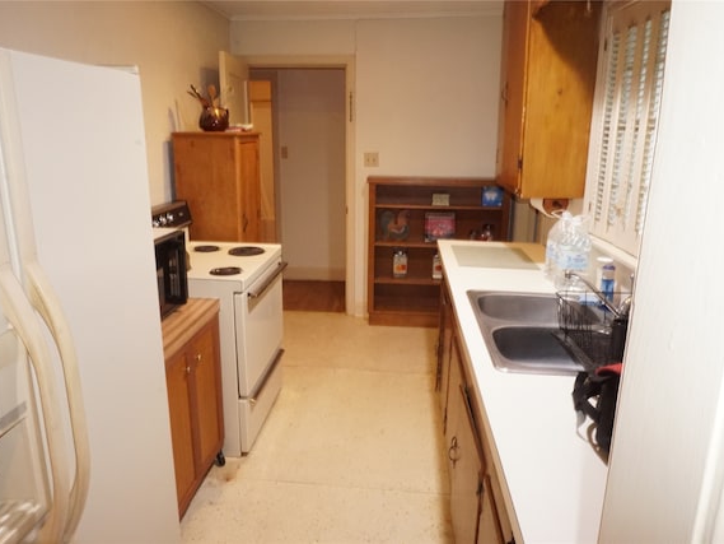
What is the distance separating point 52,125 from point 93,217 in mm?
195

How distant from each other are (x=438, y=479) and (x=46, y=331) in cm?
187

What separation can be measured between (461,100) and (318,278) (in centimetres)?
236

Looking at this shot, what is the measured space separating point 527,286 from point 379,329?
2.06 m

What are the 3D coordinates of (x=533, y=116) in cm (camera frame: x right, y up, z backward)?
(71, 64, -221)

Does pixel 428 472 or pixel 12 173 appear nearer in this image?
pixel 12 173

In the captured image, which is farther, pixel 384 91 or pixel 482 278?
pixel 384 91

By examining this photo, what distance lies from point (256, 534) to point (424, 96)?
3141mm

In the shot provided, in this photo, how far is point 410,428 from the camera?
276cm

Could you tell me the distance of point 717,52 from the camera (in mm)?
378

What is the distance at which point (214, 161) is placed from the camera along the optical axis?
3053 millimetres

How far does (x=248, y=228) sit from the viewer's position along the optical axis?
328cm

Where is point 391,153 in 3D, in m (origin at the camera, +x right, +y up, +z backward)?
(0.22, 0.91, -4.07)

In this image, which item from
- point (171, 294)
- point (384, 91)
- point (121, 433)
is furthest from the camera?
point (384, 91)

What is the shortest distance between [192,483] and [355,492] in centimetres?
68

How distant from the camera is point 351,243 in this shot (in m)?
4.28

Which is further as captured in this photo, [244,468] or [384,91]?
[384,91]

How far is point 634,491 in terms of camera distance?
0.49 m

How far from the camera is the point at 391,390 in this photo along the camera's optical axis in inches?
125

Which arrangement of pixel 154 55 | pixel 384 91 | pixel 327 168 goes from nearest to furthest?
pixel 154 55
pixel 384 91
pixel 327 168

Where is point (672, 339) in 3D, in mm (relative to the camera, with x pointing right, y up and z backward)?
(248, -54, -431)

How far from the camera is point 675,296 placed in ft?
1.39

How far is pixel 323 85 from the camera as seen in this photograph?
5.05 m
